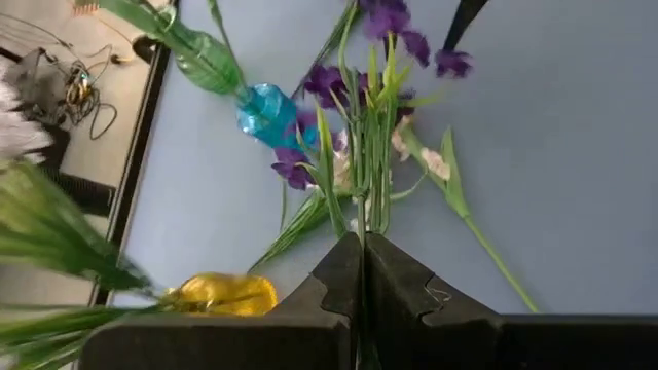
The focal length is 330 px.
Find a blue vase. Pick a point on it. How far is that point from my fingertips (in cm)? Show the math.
Where the fingertips would meet: pixel (362, 246), depth ≈ 11.0 cm
Blue vase: pixel (265, 108), depth ≈ 36.3 cm
Ahead = object depth − fingertip depth = 36.3 − 11.0 = 25.3 cm
Right of the fingertips ≈ -8.2 cm
Down from the fingertips ≈ -10.6 cm
Total distance = √(ahead² + right² + down²) = √(25.3² + (-8.2)² + (-10.6)²) = 28.6 cm
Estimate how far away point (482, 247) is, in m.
0.32
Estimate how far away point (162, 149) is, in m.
0.56
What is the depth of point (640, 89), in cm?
29.5
